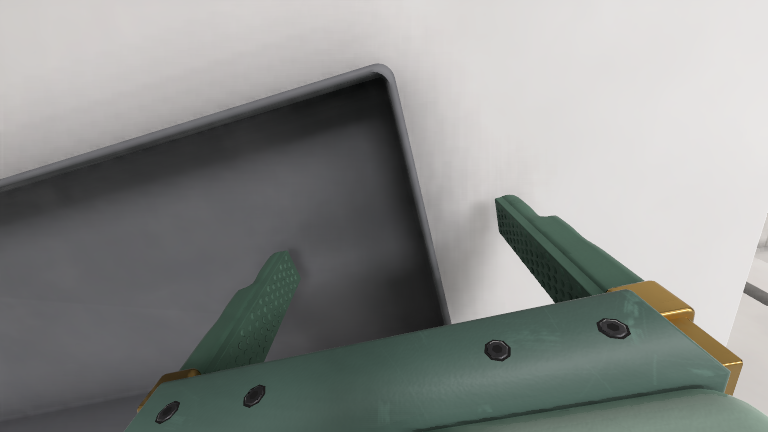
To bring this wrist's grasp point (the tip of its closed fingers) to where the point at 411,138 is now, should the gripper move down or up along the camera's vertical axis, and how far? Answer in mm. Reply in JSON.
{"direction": "up", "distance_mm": 55}

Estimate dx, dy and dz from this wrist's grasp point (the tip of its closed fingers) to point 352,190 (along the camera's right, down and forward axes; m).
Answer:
(-0.022, -0.028, 0.010)

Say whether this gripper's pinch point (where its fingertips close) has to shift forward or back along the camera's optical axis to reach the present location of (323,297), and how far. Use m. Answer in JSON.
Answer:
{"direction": "forward", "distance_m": 0.043}

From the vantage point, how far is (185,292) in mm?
193

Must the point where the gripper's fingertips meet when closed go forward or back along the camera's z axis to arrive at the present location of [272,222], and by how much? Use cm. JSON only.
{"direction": "forward", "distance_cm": 1.9}

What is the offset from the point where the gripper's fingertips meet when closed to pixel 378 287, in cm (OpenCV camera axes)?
(-0.8, 3.5, 3.9)

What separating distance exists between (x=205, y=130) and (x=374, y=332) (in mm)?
166

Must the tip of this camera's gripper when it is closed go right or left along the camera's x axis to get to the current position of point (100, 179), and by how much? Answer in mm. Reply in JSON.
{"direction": "left", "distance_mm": 163}

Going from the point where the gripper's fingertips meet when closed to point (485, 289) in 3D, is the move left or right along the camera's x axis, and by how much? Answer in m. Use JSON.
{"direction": "right", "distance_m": 0.066}

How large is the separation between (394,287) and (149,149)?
0.161m

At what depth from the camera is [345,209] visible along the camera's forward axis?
167mm

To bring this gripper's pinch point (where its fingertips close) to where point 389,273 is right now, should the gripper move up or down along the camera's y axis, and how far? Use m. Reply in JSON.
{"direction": "down", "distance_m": 0.024}

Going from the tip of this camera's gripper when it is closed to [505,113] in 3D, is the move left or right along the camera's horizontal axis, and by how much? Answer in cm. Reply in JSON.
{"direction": "right", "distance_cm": 5.9}

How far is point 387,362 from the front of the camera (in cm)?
5.8

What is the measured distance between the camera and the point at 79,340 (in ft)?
0.694

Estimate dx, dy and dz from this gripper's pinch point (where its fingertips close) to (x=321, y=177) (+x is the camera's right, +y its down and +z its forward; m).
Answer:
(-0.039, -0.035, 0.007)

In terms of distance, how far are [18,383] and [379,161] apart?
1.137 ft

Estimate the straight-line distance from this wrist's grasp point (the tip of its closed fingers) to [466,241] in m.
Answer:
0.056

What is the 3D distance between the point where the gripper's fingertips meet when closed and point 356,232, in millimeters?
30

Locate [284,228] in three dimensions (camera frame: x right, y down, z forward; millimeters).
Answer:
(-60, 8, 173)
